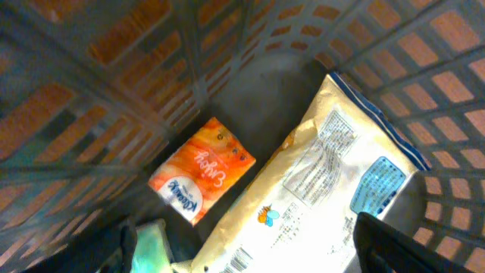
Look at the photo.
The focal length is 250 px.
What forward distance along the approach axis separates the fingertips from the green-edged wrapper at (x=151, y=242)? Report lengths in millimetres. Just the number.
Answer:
60
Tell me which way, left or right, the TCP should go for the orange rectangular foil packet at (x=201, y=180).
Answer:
left
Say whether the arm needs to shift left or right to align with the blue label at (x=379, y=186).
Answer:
right
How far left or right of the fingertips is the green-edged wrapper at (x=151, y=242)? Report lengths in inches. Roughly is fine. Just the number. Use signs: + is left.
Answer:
+3
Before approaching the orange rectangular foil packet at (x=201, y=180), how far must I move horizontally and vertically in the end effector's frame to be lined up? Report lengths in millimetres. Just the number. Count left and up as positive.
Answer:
[+31, -40]
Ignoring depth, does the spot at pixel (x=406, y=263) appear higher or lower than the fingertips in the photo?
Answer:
lower
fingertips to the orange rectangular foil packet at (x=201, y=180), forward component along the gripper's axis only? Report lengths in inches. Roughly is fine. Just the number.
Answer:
3
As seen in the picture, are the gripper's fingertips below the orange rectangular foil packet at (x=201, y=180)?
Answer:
yes
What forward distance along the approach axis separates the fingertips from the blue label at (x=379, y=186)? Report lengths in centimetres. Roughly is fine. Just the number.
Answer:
11
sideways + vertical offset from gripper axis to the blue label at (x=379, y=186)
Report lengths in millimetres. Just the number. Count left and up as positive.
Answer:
[-122, -63]
